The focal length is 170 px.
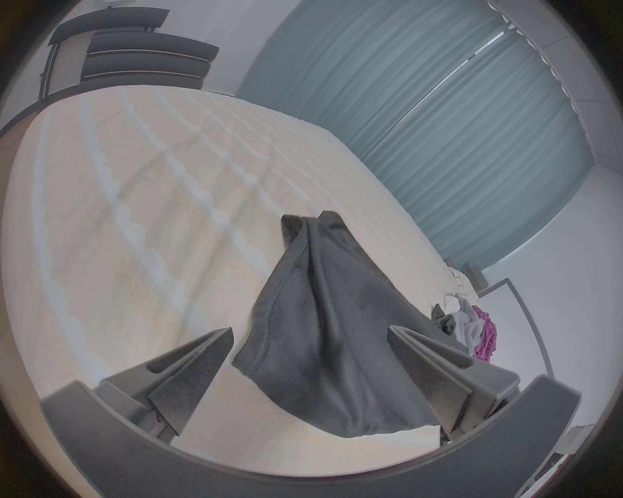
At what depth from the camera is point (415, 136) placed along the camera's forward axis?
108.1cm

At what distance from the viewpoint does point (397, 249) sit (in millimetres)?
438

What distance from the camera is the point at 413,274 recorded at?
42.6 cm

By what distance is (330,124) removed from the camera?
4.305 ft

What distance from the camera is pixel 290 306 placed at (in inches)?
5.51

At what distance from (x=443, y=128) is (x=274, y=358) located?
1.731 metres

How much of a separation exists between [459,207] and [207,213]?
1791 millimetres

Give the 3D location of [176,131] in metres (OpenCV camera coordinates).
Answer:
(-0.193, -0.170, 0.169)

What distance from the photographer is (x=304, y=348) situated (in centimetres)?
12.4

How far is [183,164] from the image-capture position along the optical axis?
15.2 cm

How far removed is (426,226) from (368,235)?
4.677 ft

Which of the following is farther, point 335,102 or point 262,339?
point 335,102

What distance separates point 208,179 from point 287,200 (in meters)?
0.110

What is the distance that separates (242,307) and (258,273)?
3.5cm

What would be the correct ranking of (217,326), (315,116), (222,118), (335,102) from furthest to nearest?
(315,116) > (335,102) > (222,118) > (217,326)

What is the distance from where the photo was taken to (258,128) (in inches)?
13.12

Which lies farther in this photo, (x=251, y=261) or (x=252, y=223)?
(x=252, y=223)

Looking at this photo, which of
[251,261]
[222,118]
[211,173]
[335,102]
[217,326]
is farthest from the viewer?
[335,102]

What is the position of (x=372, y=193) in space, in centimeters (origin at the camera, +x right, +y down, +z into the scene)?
(25.4, -23.1, 65.2)

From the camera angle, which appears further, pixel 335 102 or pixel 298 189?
pixel 335 102

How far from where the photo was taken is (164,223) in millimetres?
111

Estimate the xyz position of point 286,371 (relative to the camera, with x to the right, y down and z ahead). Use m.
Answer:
(-0.018, 0.090, 0.106)

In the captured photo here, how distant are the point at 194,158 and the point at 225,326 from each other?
198mm
